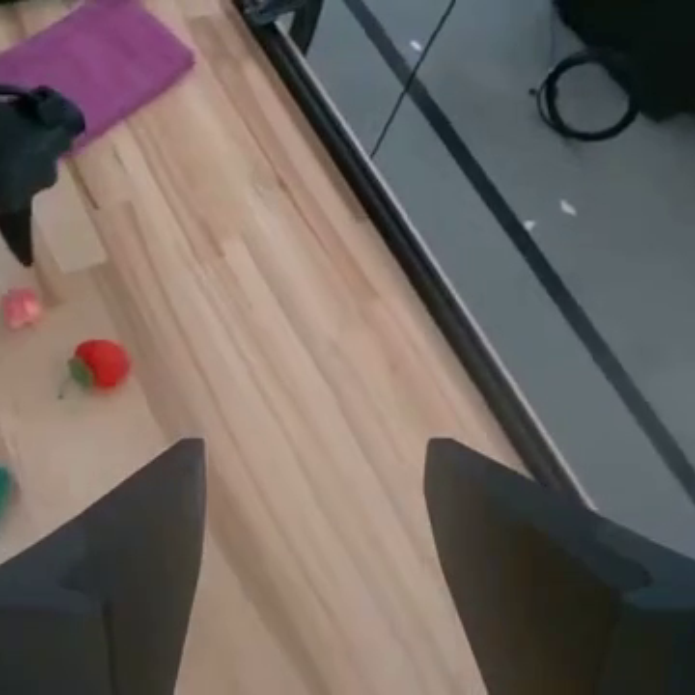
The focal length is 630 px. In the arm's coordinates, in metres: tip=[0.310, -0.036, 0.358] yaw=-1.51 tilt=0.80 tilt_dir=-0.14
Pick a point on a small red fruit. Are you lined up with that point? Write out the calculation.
Small red fruit: at (101, 363)
Going straight down, the gripper lands at: (172, 586)
Error right in the picture ≈ -0.066 m
Error up in the picture ≈ 0.154 m
Picture right, in the arm's axes = (cos(yaw), sin(yaw)) = (cos(-1.51), sin(-1.51)) = (0.061, -0.998)
Picture up, in the arm's axes = (-sin(yaw), cos(yaw)) = (0.998, 0.061)
Move = error right × picture right + error up × picture up = -0.066 × (0.061, -0.998) + 0.154 × (0.998, 0.061) = (0.150, 0.075) m
New position = tip + move = (0.310, -0.036) + (0.150, 0.075) = (0.460, 0.039) m
Length of the move = √(0.150² + 0.075²) = 0.168 m
Lined up (within 0.02 m)? 0.168 ≥ 0.02, so no
